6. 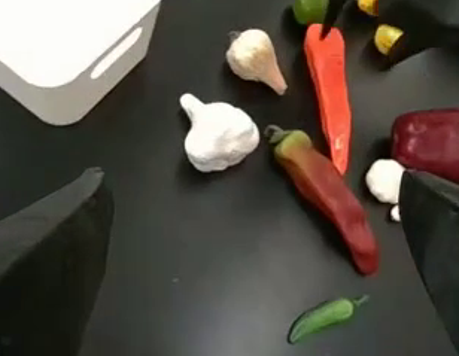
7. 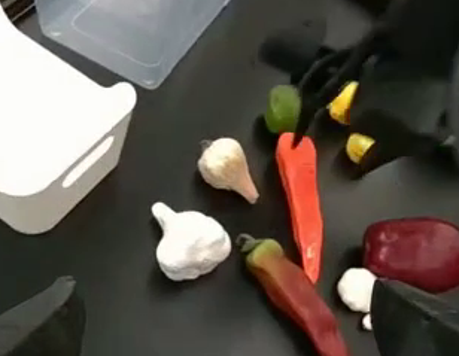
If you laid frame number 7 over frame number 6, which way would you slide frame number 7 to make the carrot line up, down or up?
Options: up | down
up
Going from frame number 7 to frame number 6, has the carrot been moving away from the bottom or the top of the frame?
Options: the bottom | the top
the bottom
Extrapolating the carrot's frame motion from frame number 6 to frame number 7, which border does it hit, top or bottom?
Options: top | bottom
bottom
